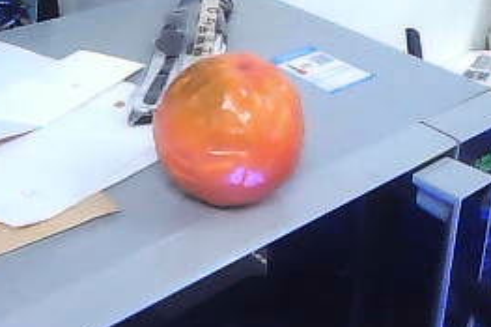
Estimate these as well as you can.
Tell me if the small round bright orange is wider than 4 centimeters. (yes/no)
yes
